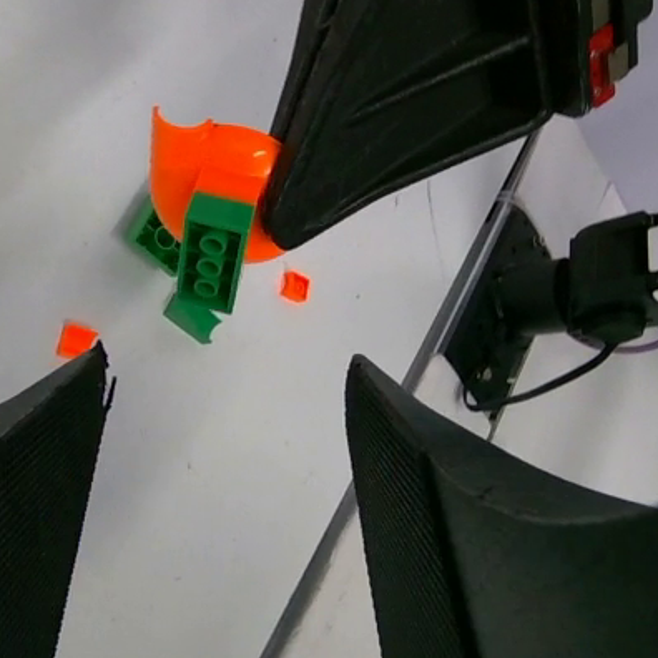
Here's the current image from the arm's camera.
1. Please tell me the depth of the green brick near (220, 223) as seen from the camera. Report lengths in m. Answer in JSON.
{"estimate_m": 0.154}
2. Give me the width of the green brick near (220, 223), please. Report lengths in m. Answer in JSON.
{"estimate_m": 0.015}
